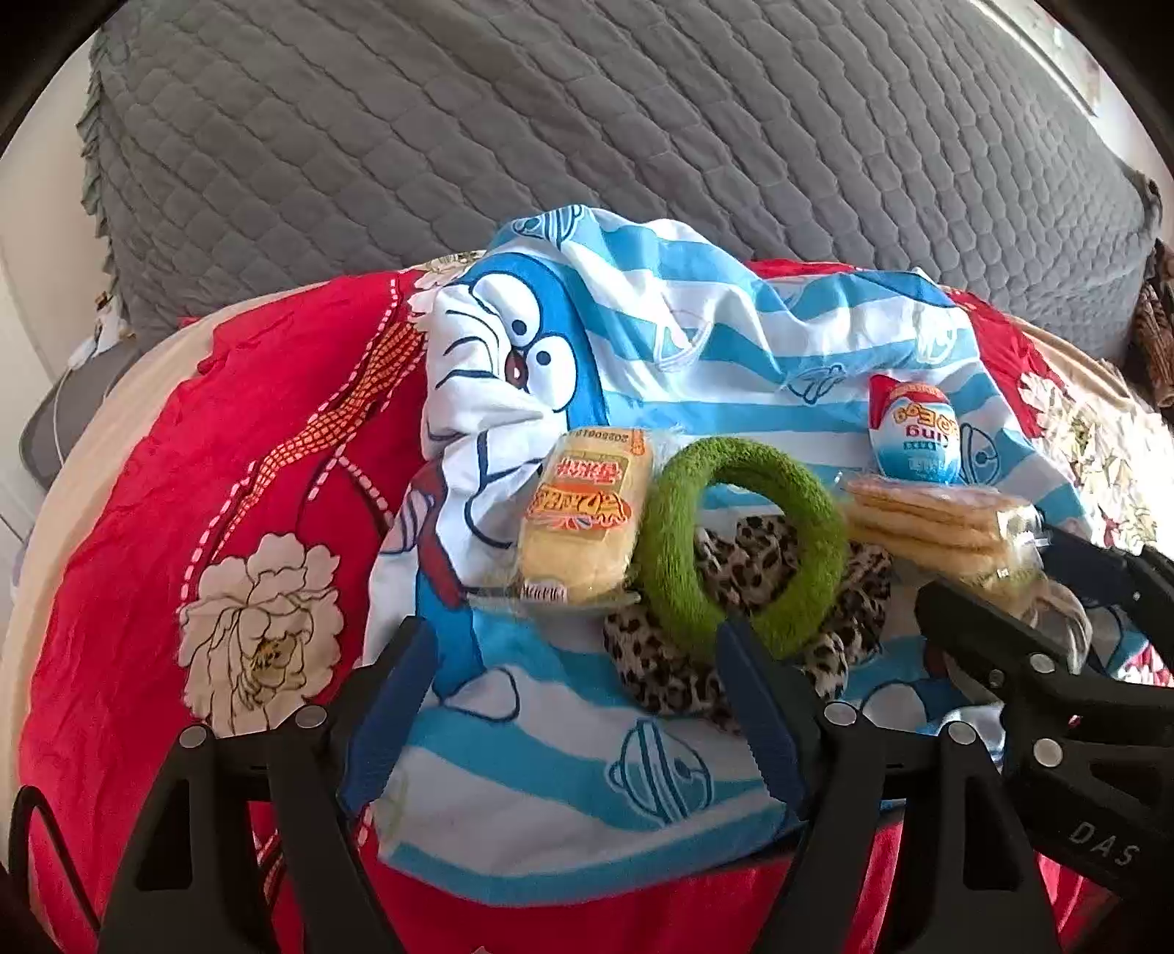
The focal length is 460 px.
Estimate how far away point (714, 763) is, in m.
0.123
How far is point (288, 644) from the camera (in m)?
0.141
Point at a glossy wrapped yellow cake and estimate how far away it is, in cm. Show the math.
Position in the image: (584, 533)
Endpoints: (529, 501), (638, 529)
Span in pixels = sqrt((638 - 529)^2 + (529 - 501)^2) = 113 px
Actual span: about 3.6 cm
Distance = focal length * actual span / span in pixels = 460 * 3.6 / 113 = 14.7 cm
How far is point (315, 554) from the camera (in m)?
0.163
